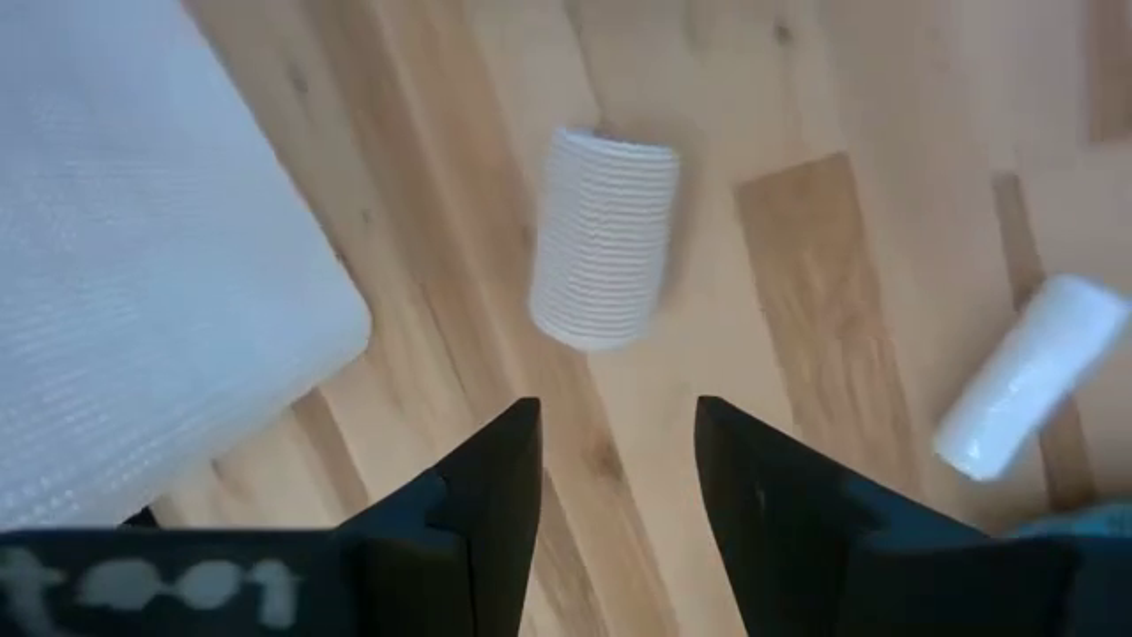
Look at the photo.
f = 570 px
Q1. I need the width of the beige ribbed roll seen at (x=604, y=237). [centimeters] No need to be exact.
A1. 5 centimeters.

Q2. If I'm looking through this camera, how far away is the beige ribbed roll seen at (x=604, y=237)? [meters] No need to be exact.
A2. 0.21 meters.

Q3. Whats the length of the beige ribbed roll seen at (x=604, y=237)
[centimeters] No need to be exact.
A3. 8 centimeters.

